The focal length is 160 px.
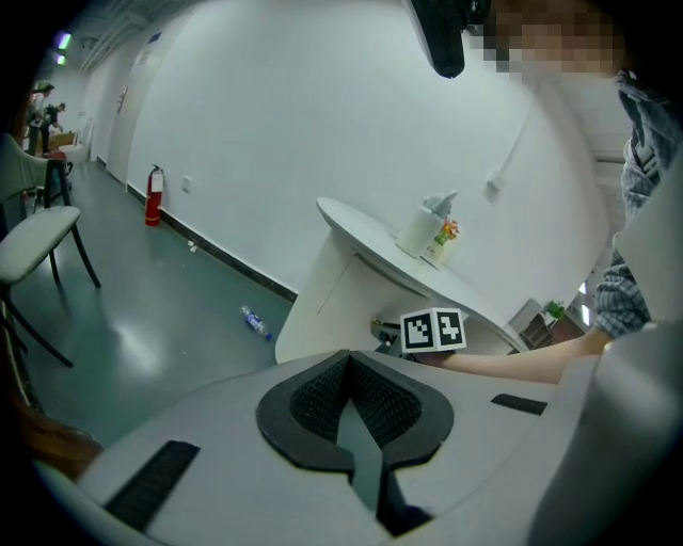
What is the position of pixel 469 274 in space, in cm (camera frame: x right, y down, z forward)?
(76.5, 0.1, 87.3)

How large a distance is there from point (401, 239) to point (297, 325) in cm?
45.5

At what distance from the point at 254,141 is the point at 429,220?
0.96 metres

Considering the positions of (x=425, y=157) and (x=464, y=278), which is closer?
(x=425, y=157)

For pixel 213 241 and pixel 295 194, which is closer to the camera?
pixel 295 194

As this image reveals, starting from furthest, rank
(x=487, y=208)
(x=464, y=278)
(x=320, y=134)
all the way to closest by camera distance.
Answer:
(x=464, y=278)
(x=487, y=208)
(x=320, y=134)

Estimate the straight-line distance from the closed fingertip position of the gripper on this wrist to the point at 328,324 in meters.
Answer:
0.37

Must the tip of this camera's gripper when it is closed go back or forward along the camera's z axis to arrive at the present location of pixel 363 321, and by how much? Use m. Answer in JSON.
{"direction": "forward", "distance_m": 0.300}

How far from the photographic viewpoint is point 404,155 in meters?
0.65

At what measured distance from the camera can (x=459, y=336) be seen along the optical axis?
19.6cm

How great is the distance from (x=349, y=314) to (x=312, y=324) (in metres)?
0.15

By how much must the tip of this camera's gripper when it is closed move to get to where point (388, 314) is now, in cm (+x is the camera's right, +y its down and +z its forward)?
(9.6, 4.5, 27.5)

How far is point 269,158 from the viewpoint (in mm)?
700

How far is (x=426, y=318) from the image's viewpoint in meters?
0.21

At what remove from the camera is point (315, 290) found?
1.592 ft

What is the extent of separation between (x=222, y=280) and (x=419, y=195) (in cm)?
125.9

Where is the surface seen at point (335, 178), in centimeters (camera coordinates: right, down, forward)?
(-5.6, -47.6, 72.9)

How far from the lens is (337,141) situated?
0.65 metres

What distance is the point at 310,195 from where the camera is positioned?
30.56 inches

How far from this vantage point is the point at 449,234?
0.59 meters

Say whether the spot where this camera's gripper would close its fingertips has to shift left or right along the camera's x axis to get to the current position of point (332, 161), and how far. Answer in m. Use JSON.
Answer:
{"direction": "left", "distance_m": 0.079}

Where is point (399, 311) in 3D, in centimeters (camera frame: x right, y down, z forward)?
(12.9, 9.2, 37.9)

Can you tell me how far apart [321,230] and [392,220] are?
37.7 cm

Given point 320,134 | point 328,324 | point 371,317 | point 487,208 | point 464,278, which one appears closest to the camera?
point 371,317

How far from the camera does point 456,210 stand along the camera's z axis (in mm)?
731

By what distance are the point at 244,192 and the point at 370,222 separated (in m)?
0.77
